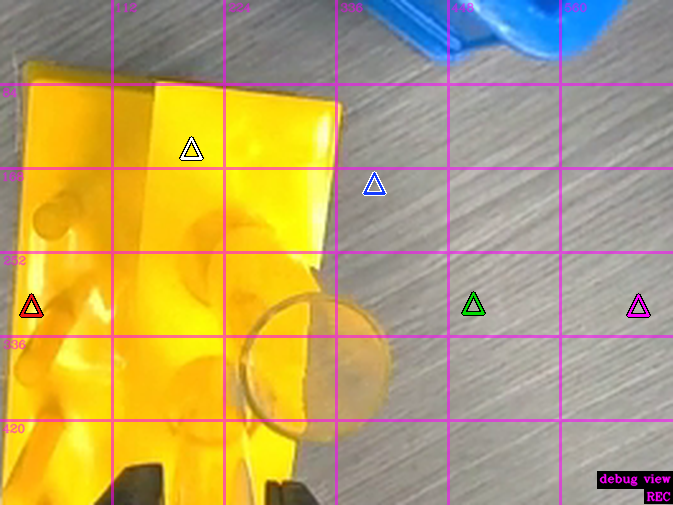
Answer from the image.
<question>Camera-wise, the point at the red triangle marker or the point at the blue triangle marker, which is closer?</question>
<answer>point at the red triangle marker</answer>
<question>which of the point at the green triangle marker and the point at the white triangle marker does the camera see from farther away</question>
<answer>point at the green triangle marker</answer>
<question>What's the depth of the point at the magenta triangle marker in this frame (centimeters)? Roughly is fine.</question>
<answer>32</answer>
